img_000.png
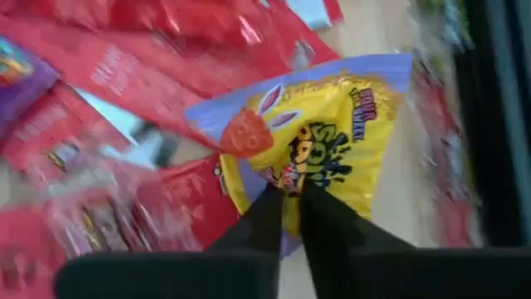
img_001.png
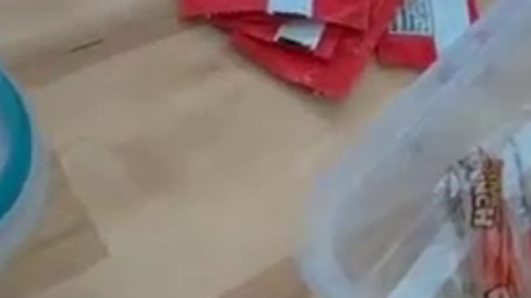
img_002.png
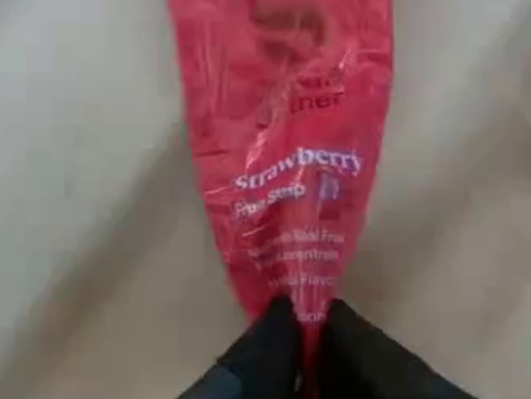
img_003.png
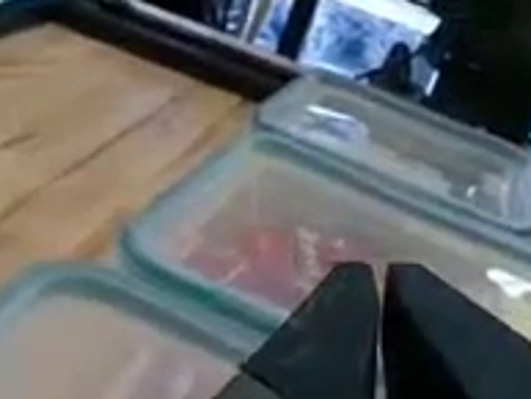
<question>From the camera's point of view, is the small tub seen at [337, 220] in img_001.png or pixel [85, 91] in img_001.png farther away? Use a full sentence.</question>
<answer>Measured from the camera, the farther of pixel [85, 91] in img_001.png and the small tub seen at [337, 220] in img_001.png is pixel [85, 91] in img_001.png.</answer>
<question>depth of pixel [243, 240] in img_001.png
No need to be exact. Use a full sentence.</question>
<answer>Pixel [243, 240] in img_001.png has a depth from the camera of 9in.</answer>
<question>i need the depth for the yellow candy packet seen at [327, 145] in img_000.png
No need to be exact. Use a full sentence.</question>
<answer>The picture puts the yellow candy packet seen at [327, 145] in img_000.png at a depth of 4in.</answer>
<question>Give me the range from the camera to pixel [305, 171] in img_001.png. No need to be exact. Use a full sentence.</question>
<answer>The depth at pixel [305, 171] in img_001.png is 10in.</answer>
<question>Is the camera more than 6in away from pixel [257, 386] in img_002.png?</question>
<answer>nope</answer>
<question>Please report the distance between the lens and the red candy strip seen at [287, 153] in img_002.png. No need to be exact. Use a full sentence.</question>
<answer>The red candy strip seen at [287, 153] in img_002.png sits 4in from the camera.</answer>
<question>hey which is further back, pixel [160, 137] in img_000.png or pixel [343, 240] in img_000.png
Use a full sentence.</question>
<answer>From the camera's viewpoint, the farther of pixel [160, 137] in img_000.png and pixel [343, 240] in img_000.png is pixel [160, 137] in img_000.png.</answer>
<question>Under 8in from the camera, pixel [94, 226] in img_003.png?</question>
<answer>nope</answer>
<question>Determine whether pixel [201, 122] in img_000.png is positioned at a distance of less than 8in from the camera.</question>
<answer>yep</answer>
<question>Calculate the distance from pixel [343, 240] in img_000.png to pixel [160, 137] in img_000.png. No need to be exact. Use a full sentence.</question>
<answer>In the real scene, pixel [343, 240] in img_000.png and pixel [160, 137] in img_000.png are separated by 3in, point to point.</answer>
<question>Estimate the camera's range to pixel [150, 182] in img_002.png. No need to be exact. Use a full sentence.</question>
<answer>Seen from the camera, pixel [150, 182] in img_002.png lies at a depth of 5in.</answer>
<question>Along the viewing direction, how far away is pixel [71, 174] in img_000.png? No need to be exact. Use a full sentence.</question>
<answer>The camera is separated from pixel [71, 174] in img_000.png by 4in.</answer>
